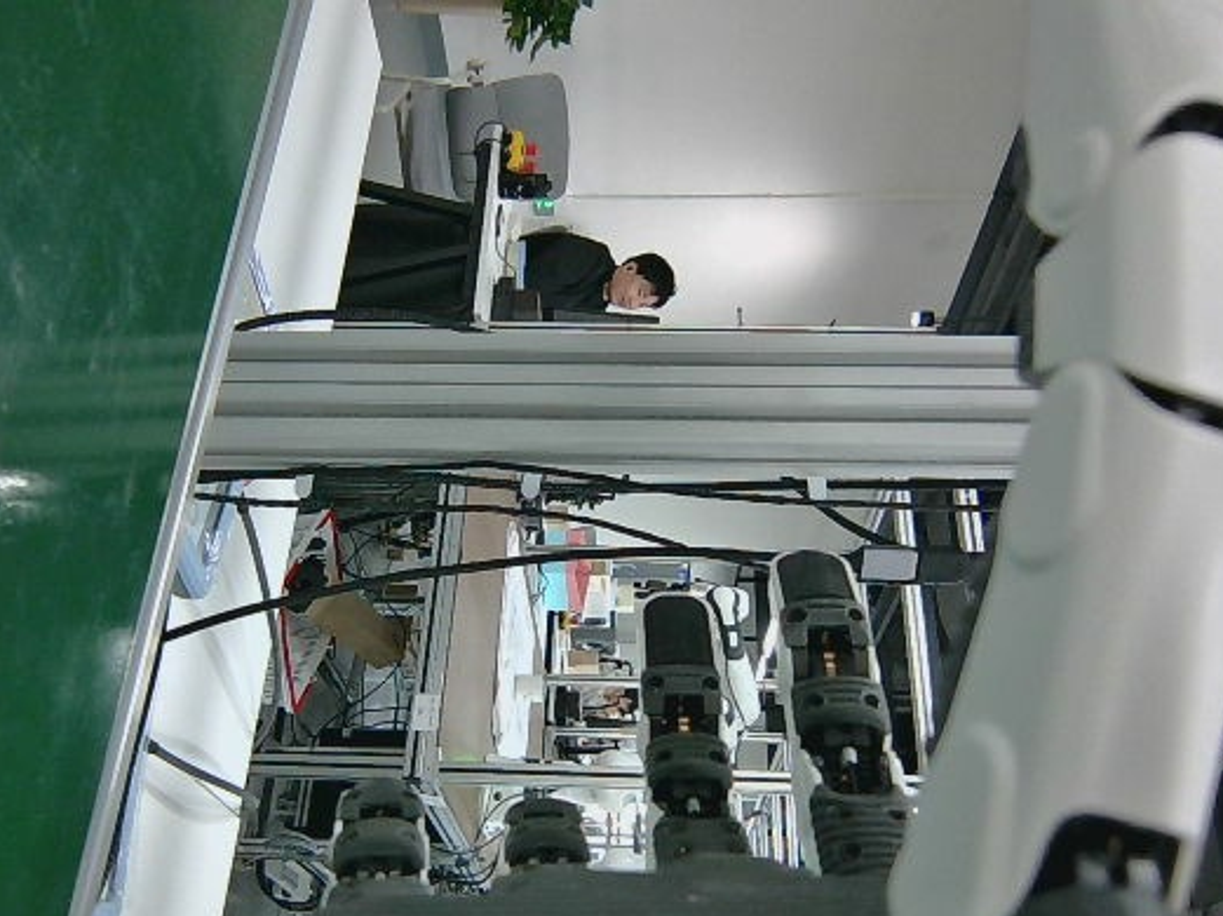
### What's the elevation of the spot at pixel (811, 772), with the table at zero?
161 millimetres.

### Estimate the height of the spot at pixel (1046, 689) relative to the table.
151 millimetres.

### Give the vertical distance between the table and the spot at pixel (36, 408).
0 millimetres.

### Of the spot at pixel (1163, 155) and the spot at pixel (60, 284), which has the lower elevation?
The spot at pixel (60, 284).

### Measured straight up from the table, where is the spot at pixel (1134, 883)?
155 millimetres.

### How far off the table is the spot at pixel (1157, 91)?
162 millimetres.

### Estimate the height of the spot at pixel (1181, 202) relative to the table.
162 millimetres.

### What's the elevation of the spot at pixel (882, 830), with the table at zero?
171 millimetres.

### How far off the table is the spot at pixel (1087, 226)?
157 millimetres.

